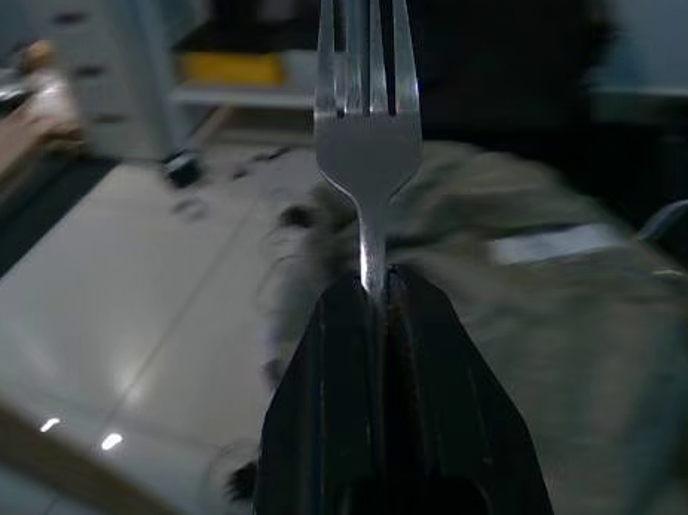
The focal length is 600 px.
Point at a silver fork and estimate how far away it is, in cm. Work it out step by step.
Position in the image: (369, 144)
Edge pixels: (317, 145), (421, 138)
Size in the image = √((421 - 317)² + (145 - 138)²) = 104 px
Real size ≈ 2.2 cm
Distance from the camera = focal length · real size / size in the image = 600 · 2.2 / 104 = 12.7 cm
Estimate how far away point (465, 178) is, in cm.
59.5
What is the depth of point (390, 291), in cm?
9.8
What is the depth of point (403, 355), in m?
0.081
